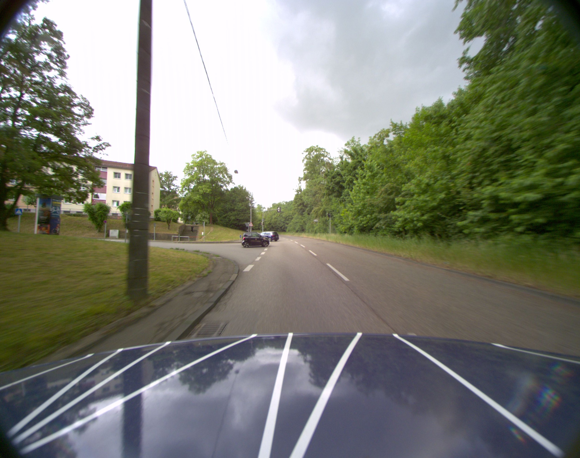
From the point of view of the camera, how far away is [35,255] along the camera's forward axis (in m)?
6.59

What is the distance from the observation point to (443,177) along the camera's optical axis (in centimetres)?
887

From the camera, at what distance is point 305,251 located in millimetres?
15195

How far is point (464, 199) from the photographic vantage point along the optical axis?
7457 millimetres

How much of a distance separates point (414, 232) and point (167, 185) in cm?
7926

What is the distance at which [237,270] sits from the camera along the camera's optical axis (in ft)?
28.6

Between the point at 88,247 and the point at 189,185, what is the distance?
44933mm

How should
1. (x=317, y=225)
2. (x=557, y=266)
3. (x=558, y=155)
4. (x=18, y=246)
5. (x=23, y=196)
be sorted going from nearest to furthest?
(x=557, y=266) → (x=558, y=155) → (x=18, y=246) → (x=23, y=196) → (x=317, y=225)

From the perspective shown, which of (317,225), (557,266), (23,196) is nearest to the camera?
(557,266)

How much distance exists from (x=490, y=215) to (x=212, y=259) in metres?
12.4

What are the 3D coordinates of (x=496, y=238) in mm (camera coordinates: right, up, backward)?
(6566, -222, -6519)

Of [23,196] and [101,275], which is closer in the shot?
[101,275]

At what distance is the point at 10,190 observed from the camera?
1273 cm

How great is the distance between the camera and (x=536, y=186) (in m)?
4.64

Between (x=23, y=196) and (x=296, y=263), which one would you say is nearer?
(x=296, y=263)

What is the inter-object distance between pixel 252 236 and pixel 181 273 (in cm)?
1386

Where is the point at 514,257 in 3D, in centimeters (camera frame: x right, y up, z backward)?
(550, -63, -502)

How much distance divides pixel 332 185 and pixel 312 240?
8208mm

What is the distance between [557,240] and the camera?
15.6 feet

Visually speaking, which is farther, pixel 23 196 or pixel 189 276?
pixel 23 196

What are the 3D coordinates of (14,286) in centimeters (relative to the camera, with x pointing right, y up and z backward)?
(-536, -108, -395)

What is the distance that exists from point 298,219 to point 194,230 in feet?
77.6

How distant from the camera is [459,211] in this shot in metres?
8.13
